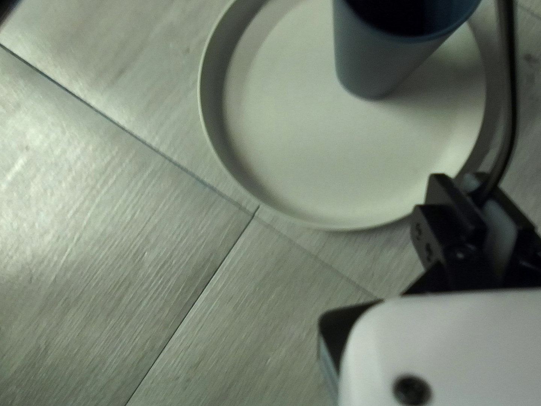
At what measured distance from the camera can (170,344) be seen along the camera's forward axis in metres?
0.372

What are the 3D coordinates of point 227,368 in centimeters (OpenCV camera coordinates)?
(-3.8, 14.8, 36.7)

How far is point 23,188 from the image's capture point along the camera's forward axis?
1.280 feet

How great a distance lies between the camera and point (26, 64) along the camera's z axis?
39.9 centimetres

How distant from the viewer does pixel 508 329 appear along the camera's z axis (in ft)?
0.243

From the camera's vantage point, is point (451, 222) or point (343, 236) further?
point (343, 236)

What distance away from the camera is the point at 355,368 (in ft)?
0.242

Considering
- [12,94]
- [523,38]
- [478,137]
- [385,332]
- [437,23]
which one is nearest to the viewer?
[385,332]

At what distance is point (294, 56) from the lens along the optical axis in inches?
14.79

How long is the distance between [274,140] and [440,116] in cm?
15.2

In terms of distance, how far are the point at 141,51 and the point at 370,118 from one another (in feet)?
0.735

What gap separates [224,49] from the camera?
37.4 centimetres

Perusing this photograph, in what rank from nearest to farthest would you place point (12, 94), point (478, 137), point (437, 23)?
point (437, 23), point (478, 137), point (12, 94)

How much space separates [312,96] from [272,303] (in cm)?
19.2

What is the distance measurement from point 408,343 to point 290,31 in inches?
14.05

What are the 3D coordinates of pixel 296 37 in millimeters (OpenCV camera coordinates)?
(25, -154, 377)

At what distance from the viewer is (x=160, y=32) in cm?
39.1

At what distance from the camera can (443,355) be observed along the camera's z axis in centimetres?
7.1

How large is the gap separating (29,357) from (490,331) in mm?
416

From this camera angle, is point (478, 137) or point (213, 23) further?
point (213, 23)

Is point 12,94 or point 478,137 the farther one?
point 12,94

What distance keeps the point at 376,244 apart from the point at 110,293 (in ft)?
0.804

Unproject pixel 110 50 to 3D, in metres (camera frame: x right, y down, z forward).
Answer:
(-0.150, -0.144, 0.393)
